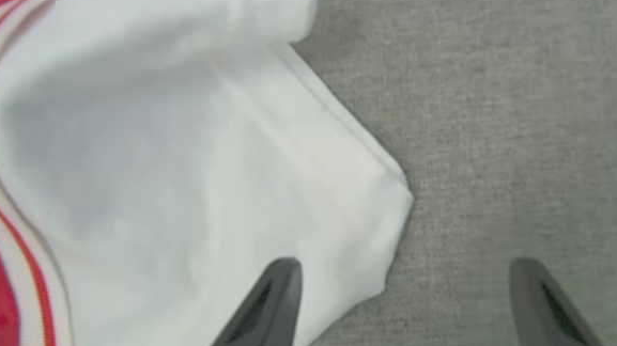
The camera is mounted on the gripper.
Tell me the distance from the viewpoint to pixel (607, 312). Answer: 5 inches, roughly.
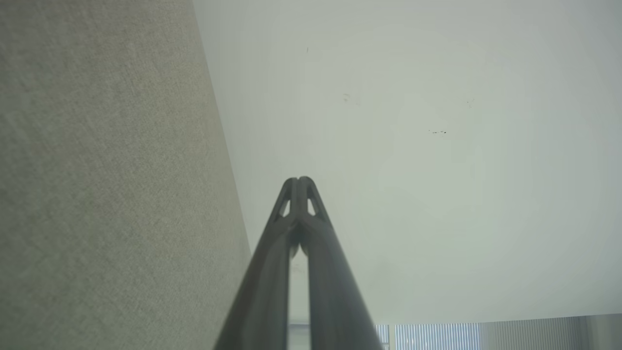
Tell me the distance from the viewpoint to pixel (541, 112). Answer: 22 inches, roughly.
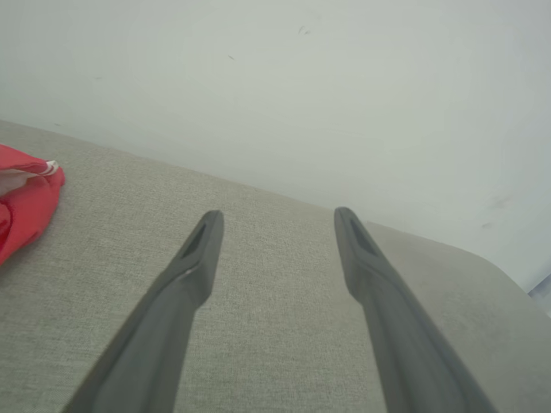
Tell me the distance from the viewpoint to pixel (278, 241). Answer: 14 inches, roughly.
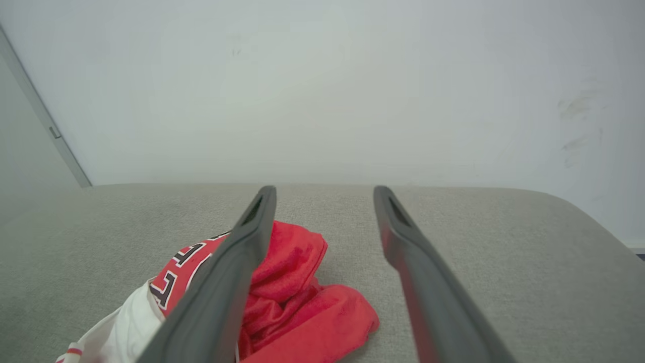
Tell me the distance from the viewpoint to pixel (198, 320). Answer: 2 inches, roughly.
